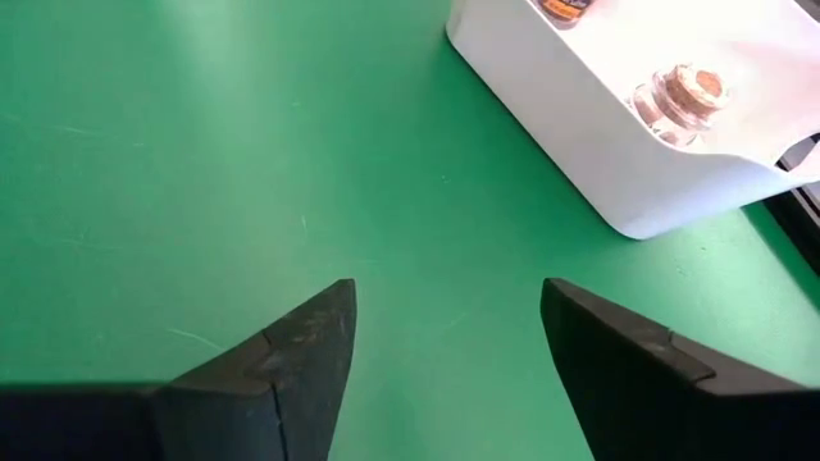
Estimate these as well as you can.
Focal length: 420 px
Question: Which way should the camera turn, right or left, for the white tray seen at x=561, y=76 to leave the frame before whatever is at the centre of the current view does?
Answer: left

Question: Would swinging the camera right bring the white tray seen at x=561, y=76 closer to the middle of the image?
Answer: yes

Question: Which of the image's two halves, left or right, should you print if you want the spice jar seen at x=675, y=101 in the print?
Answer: right

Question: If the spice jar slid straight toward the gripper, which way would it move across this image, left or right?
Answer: left

